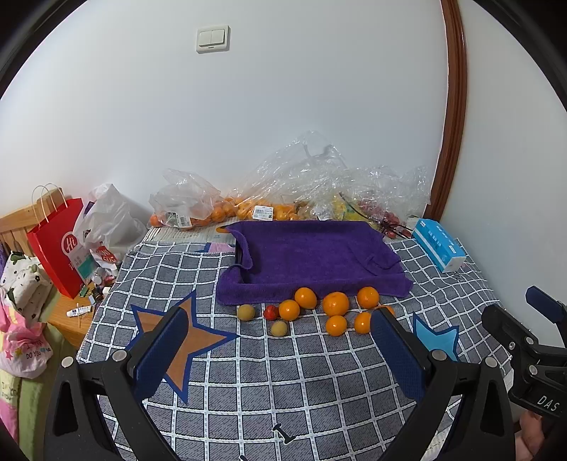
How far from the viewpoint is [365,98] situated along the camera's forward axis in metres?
0.49

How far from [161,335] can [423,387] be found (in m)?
0.10

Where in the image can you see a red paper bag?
[59, 244]

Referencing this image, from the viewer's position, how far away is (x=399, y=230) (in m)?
0.56

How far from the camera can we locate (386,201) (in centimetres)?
53.1

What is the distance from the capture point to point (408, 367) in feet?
0.21

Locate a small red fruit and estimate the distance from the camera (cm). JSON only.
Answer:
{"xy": [270, 312], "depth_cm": 32.4}

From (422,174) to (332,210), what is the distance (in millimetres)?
343

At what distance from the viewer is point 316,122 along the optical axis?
528 millimetres

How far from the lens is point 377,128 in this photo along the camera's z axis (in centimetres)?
54.4

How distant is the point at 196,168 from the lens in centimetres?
56.9

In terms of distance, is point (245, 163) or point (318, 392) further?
point (245, 163)

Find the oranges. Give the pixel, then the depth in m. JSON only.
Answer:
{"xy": [335, 303], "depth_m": 0.326}

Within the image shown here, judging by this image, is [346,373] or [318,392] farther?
[346,373]

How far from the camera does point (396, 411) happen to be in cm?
19.8

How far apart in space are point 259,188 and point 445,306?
1.738ft

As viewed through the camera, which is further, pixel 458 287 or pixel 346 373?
pixel 458 287

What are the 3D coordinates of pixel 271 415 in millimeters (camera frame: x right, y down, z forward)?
(-9, 203, 203)

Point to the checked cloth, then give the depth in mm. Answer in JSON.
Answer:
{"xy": [269, 382], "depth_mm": 238}

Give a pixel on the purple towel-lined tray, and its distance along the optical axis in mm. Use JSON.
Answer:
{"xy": [315, 255], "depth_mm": 466}

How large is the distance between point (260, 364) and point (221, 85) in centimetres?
62.2

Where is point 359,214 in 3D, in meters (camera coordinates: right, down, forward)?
(0.219, -0.086, 0.562)
